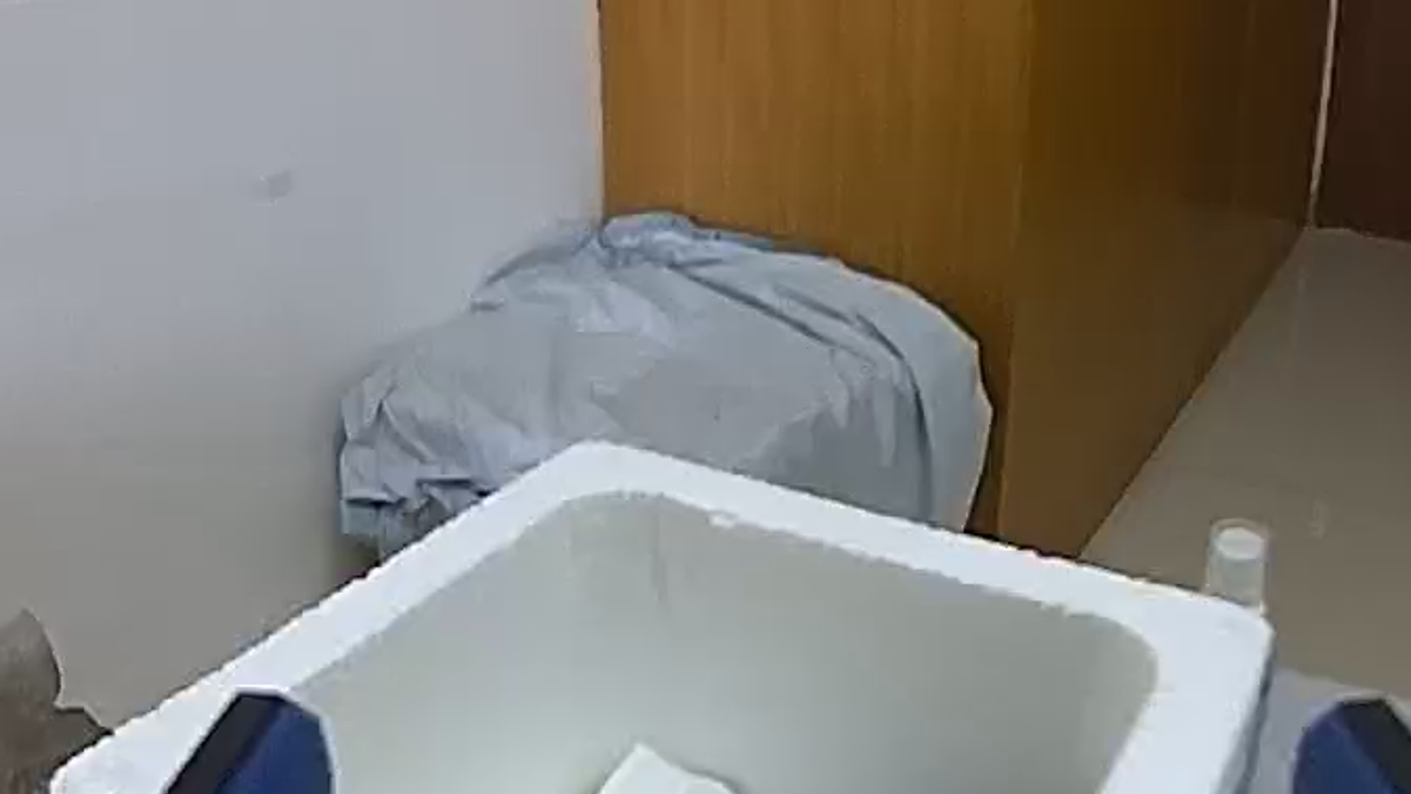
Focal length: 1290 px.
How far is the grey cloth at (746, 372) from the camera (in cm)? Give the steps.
Actual span ≈ 69.2 cm
Edge pixels: (356, 387), (977, 364)
Apparent span = sqrt((977 - 356)^2 + (387 - 364)^2) = 621 px
Distance = focal length * actual span / apparent span = 1290 * 69.2 / 621 = 143.7 cm
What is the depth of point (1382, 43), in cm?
341.1
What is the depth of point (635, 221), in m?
1.662
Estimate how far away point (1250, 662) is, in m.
0.243
